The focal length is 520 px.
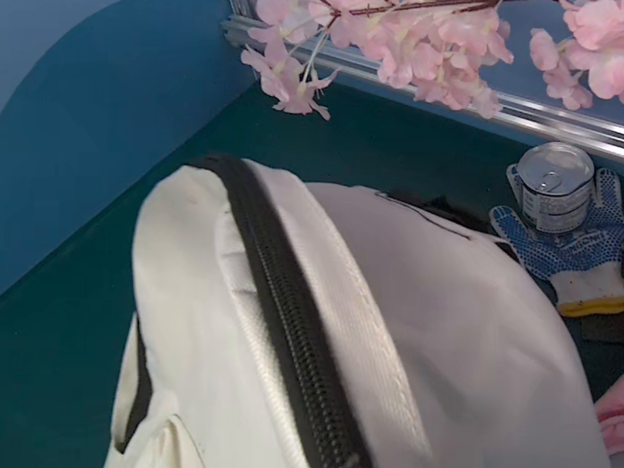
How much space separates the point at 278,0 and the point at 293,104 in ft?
0.199

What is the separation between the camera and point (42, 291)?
0.702 m

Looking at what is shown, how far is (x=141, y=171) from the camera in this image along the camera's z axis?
846mm

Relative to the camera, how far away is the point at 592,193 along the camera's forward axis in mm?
568

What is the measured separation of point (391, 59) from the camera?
0.327 meters

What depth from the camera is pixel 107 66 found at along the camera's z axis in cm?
75.9

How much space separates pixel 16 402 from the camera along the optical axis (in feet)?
1.959

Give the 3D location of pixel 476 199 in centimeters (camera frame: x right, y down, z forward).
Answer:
(21.0, -4.1, 64.1)

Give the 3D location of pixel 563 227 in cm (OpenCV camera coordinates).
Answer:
(27.9, -0.8, 55.2)

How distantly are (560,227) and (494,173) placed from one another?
0.133m

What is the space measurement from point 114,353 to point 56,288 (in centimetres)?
15.0

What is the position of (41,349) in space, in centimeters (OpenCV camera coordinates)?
(-31.3, 12.5, 63.7)

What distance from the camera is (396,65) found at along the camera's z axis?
12.87 inches

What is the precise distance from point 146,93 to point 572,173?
0.615 meters

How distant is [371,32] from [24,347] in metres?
0.549

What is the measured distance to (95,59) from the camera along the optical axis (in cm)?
74.5

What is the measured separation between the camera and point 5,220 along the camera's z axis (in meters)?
0.717

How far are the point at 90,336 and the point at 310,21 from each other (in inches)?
18.02
